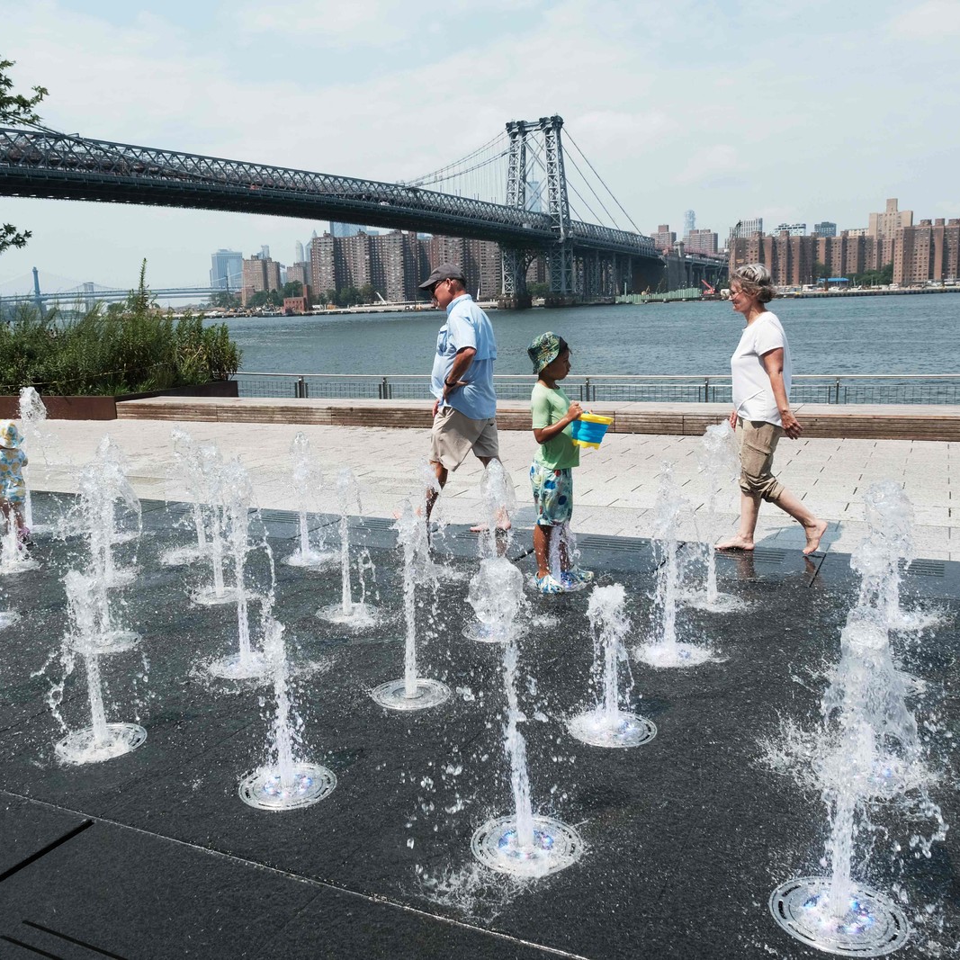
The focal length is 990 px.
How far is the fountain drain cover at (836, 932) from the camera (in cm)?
243.4
